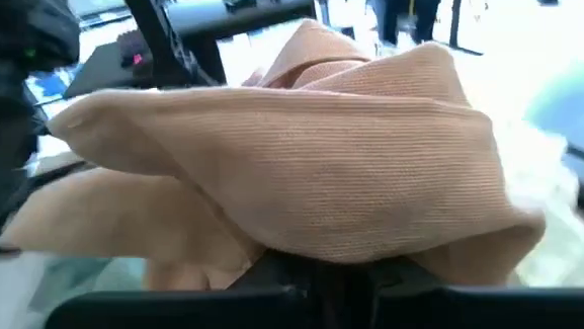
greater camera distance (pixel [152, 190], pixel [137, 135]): pixel [152, 190]
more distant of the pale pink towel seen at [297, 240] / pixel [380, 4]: pixel [380, 4]
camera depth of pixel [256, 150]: 0.070 meters
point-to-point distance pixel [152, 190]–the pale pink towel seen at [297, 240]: 0.062 meters
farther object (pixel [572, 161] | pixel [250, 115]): pixel [572, 161]
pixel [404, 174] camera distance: 0.069 meters
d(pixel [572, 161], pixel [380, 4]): 2.735 meters
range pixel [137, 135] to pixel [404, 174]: 0.064 meters
